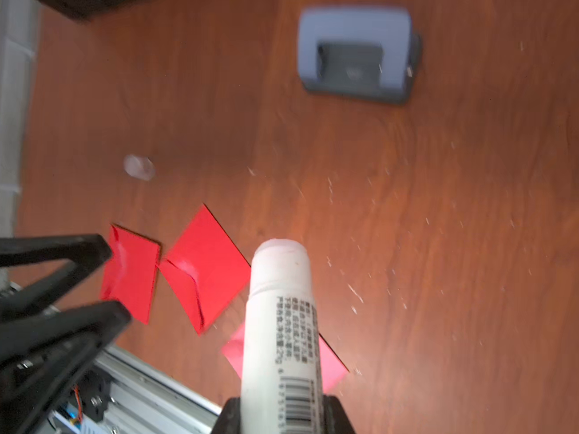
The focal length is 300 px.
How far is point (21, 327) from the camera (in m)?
0.116
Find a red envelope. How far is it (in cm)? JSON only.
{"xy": [204, 268], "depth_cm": 36.4}
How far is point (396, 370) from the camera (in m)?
0.272
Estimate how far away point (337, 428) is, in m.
0.079
